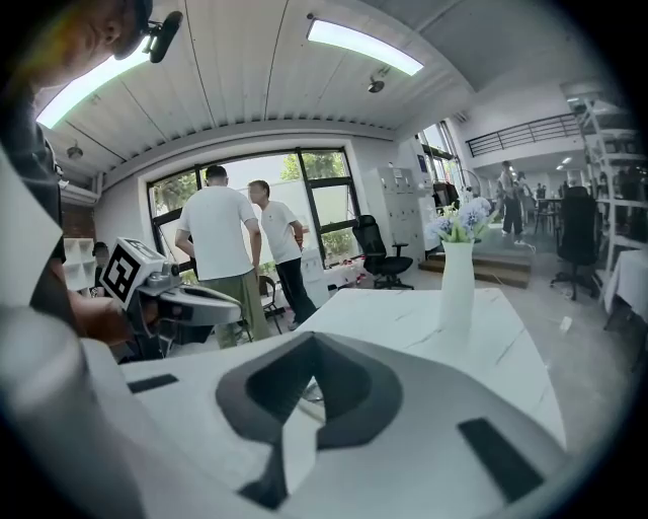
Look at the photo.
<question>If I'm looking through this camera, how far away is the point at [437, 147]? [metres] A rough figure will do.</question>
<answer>The point at [437, 147] sits about 3.77 metres away.</answer>
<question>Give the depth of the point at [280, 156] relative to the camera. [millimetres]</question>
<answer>Around 2320 millimetres.</answer>
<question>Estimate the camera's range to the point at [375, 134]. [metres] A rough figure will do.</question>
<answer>Roughly 2.43 metres from the viewpoint.</answer>
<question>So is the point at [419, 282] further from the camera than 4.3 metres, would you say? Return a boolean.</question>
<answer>false</answer>
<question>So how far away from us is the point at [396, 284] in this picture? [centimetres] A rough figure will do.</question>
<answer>198 centimetres, roughly.</answer>
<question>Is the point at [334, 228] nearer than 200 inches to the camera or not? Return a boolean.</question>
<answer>true</answer>
